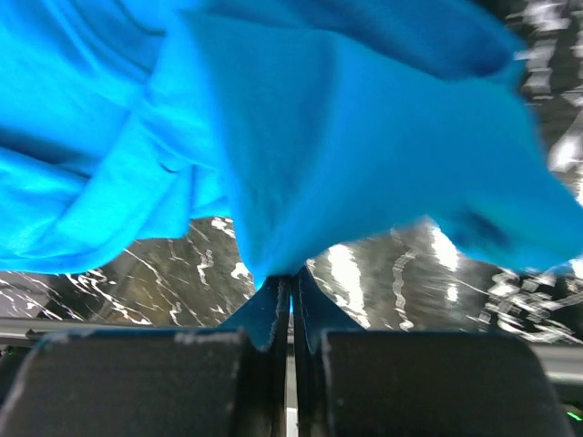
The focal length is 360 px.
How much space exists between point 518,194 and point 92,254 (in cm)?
23.8

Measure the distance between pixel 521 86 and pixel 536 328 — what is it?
0.16 m

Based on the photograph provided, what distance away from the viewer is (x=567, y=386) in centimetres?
24.6

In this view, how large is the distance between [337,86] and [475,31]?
0.153 feet

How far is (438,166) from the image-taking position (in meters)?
0.12

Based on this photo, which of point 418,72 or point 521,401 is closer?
point 521,401

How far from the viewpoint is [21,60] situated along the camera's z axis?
15.8cm

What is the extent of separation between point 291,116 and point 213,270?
0.507 feet

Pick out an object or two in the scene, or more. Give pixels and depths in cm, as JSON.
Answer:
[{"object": "cloth", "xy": [320, 155], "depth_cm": 12.9}]

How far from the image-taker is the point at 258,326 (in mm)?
82

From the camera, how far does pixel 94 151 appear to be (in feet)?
0.60

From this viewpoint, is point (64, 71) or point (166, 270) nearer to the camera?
point (64, 71)

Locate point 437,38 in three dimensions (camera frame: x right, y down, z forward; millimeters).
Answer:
(47, -61, 116)

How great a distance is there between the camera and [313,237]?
13.6cm

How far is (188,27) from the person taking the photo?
0.379 ft

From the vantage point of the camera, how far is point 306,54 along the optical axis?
118 millimetres

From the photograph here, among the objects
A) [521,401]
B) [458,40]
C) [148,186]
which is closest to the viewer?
[521,401]

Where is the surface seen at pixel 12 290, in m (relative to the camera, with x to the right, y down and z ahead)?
(-0.294, 0.071, 0.366)
